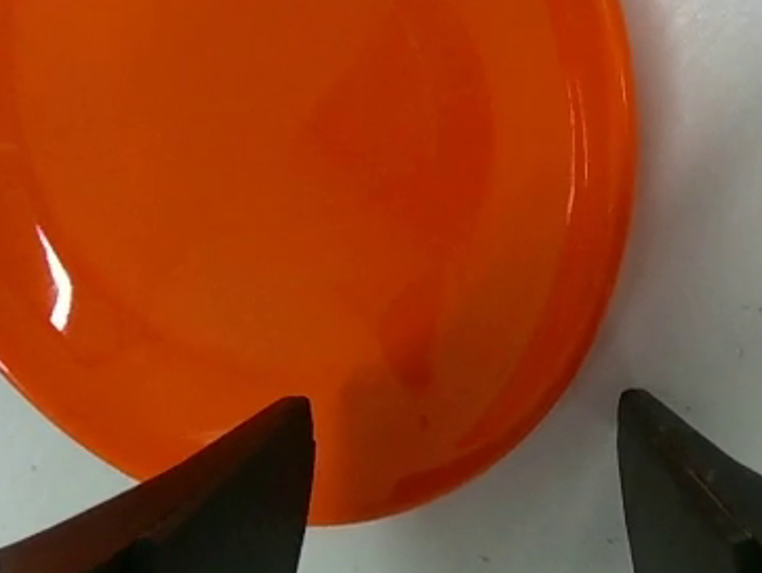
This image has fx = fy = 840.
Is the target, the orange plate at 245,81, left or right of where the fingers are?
Left
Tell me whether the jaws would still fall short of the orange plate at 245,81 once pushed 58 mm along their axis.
Nope
